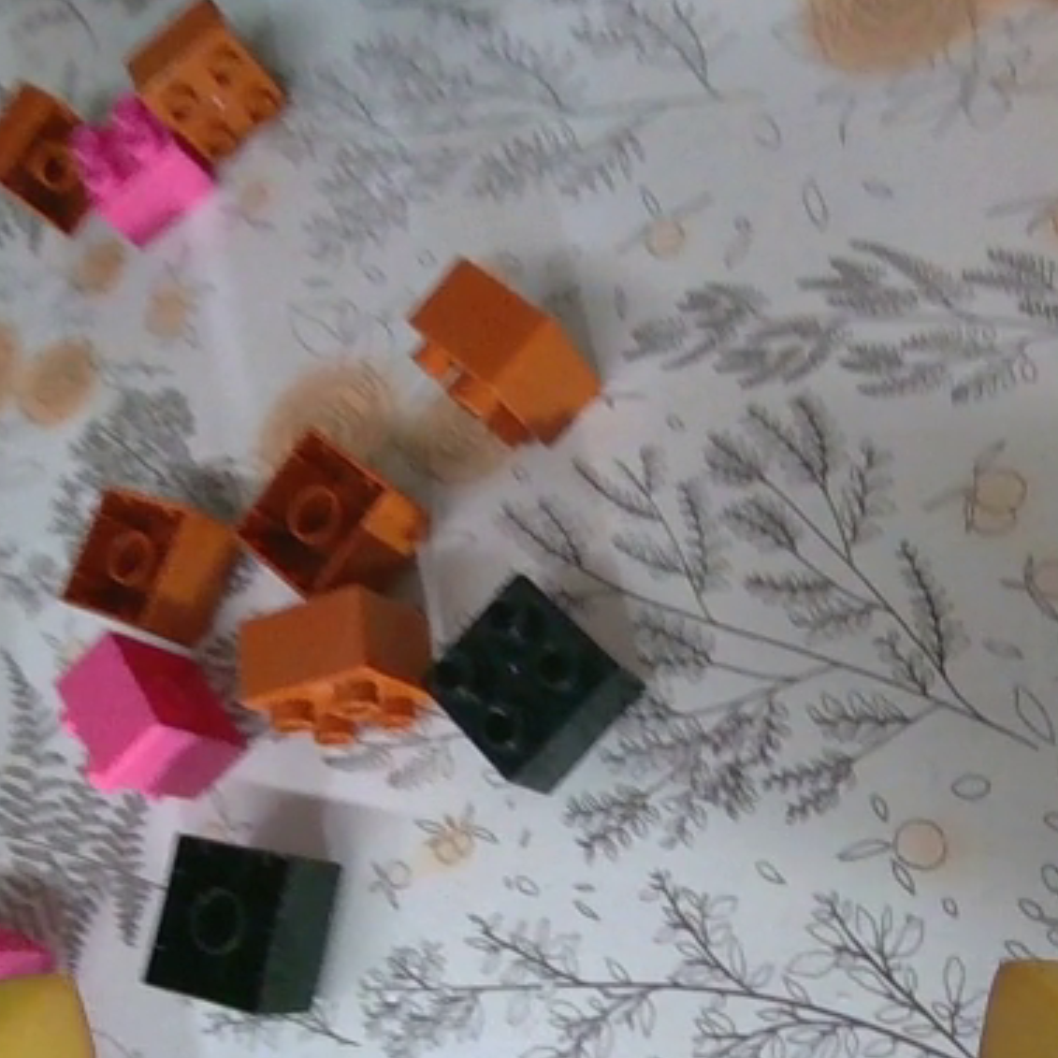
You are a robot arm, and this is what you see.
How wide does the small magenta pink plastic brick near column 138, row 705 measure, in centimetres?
3
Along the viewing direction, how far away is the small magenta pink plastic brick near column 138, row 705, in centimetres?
24
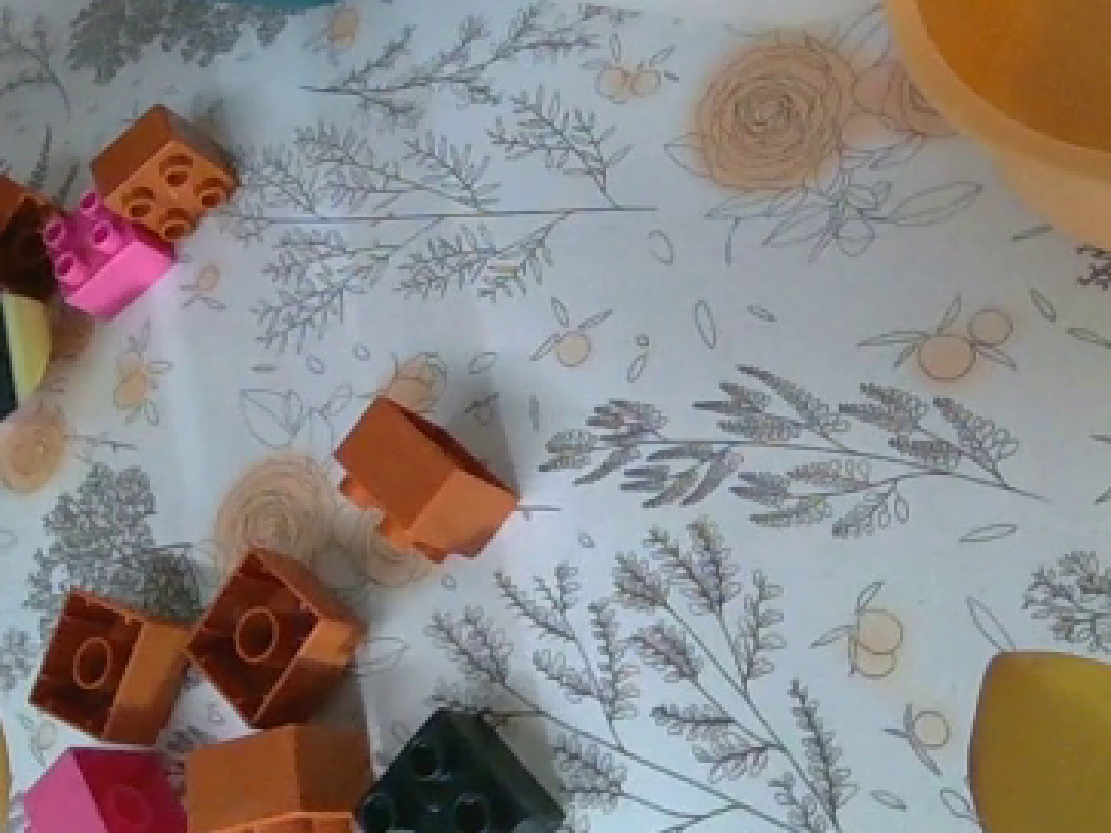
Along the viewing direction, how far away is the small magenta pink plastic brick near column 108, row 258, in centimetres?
37
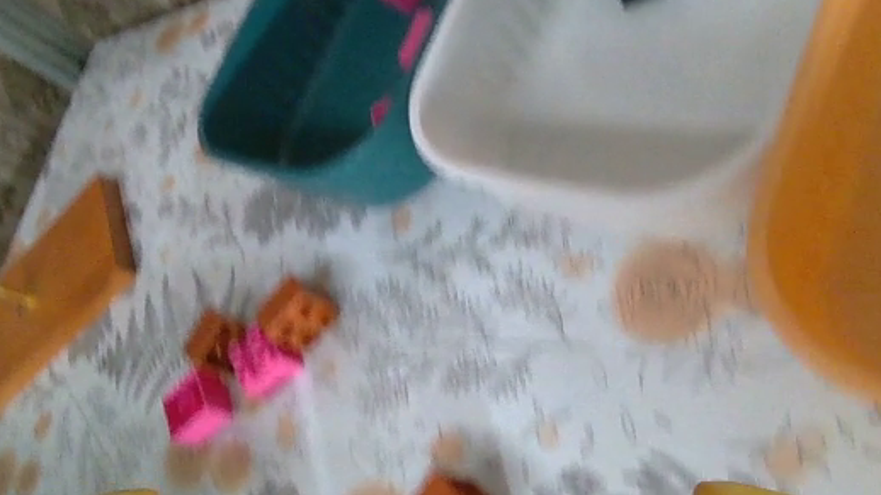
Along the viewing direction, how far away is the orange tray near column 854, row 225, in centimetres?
24
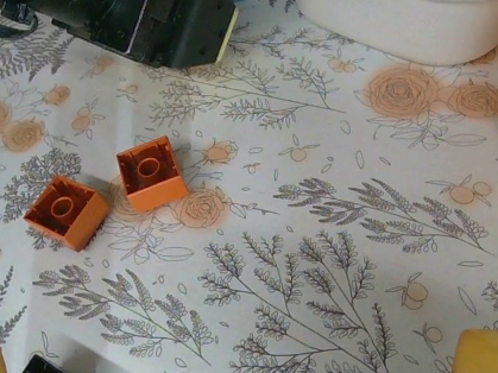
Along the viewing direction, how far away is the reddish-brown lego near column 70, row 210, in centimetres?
25
